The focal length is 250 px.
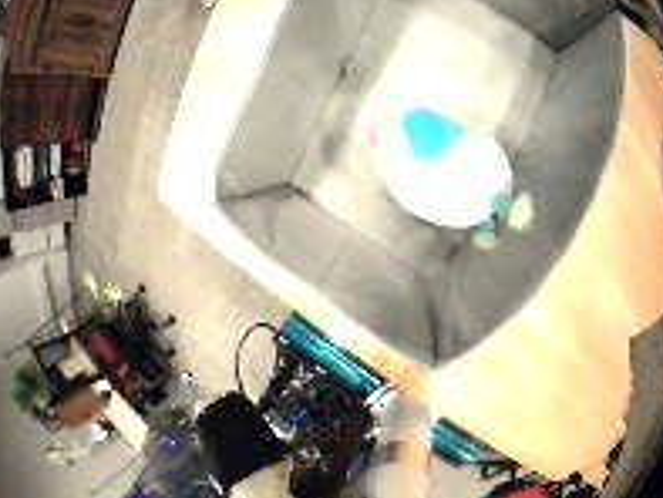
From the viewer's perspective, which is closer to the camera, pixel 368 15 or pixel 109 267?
pixel 368 15

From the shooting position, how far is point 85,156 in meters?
1.43

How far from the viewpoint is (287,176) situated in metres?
0.30

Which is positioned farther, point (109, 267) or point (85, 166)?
point (109, 267)

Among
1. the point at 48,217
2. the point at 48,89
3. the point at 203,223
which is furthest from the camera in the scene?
the point at 48,217

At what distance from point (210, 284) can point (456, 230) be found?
1.50m

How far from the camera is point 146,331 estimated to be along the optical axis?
70.18 inches

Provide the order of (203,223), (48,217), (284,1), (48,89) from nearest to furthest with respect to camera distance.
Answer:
(284,1) < (203,223) < (48,89) < (48,217)

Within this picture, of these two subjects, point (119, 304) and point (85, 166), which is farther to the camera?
point (119, 304)

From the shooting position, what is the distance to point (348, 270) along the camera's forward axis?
0.23 metres

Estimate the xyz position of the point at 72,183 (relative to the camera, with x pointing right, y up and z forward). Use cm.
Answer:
(-227.6, 56.2, 143.2)

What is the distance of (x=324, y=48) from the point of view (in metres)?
0.20

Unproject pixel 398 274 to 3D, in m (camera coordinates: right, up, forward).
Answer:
(0.071, -0.027, 0.275)

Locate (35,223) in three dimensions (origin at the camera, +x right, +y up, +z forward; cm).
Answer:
(-267.2, 16.0, 127.4)

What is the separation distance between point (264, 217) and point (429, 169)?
5.87 inches

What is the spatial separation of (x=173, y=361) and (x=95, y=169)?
191.5 cm

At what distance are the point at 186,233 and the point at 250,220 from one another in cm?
142.8

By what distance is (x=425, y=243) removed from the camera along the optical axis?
0.980ft

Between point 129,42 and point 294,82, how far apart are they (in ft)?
6.46

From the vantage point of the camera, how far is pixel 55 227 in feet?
5.46

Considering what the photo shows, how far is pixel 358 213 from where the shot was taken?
1.015ft

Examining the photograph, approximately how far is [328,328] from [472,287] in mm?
237

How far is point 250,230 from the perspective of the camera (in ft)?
0.66
